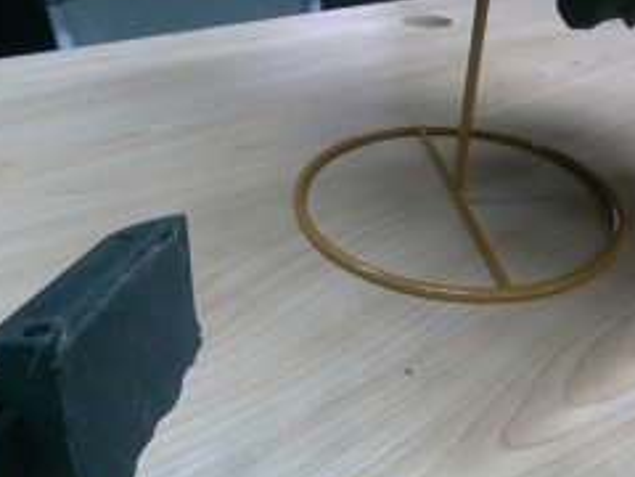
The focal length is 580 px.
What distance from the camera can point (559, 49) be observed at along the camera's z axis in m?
0.49

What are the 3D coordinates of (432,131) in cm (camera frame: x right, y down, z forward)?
(7.0, -6.5, 34.3)

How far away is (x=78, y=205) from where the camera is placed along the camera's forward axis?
0.29m

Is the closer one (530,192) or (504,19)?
(530,192)

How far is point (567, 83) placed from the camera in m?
0.42

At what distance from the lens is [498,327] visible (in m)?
0.21

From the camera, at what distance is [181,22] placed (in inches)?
68.54

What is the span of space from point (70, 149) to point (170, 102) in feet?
0.27

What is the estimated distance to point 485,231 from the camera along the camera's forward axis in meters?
0.26

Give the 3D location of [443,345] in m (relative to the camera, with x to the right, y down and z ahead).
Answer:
(0.045, 0.038, 0.201)

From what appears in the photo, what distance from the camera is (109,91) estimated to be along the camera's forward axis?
16.35 inches

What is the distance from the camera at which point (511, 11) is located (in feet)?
1.96

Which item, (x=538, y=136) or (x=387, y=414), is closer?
(x=387, y=414)

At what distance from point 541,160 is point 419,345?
0.17 metres

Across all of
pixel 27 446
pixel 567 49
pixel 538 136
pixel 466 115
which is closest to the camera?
pixel 27 446

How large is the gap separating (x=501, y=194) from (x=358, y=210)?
0.245ft

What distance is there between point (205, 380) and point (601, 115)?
1.024 ft

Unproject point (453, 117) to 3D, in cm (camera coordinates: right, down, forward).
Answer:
(8.9, -7.9, 36.8)

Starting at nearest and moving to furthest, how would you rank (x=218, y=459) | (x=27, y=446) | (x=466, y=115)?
1. (x=27, y=446)
2. (x=218, y=459)
3. (x=466, y=115)

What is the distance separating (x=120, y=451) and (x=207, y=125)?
306 millimetres

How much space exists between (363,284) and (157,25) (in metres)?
1.68

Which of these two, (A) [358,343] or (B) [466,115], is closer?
(A) [358,343]

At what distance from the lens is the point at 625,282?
22.5 cm
